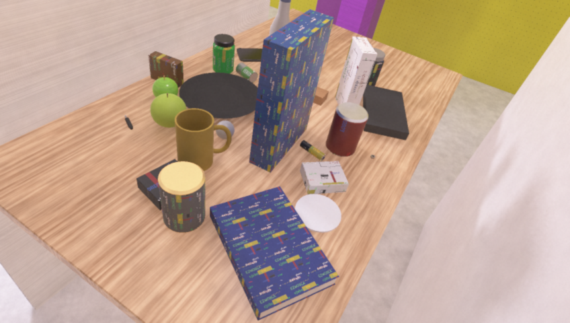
Q: Please tell me the depth of the battery @ (312, 150) as seen from the camera. Roughly is fine.
A: Roughly 82 centimeters.
Q: Give me the range from the camera to the box @ (288, 86). Roughly is fine.
A: Roughly 63 centimeters.
Q: Is point (175, 108) more than 30 centimeters from where the picture was taken? (yes/no)
A: Yes.
Q: From this vantage point, how far off is the book @ (271, 251)? Roughly is fine.
A: Roughly 60 centimeters.
Q: Along the viewing direction, how far away is point (55, 129)? Roughly is fine.
A: Roughly 76 centimeters.
